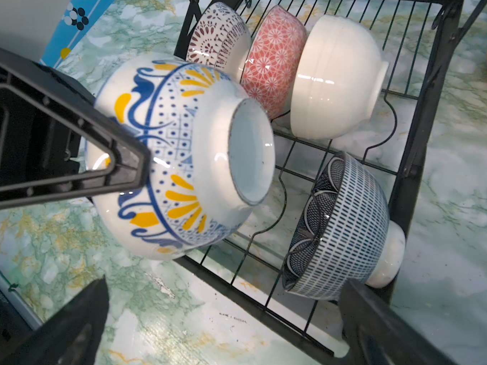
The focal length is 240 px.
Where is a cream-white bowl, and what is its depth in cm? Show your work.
Pixel: (343, 66)
Endpoints: (297, 69), (377, 96)
Apparent size = √((377 - 297)² + (96 - 69)²) = 84 px
Actual size ≈ 7.4 cm
Depth = focal length × actual size / apparent size = 240 × 7.4 / 84 = 21.1 cm
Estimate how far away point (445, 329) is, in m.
0.200
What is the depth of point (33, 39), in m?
0.134
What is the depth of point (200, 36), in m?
0.255
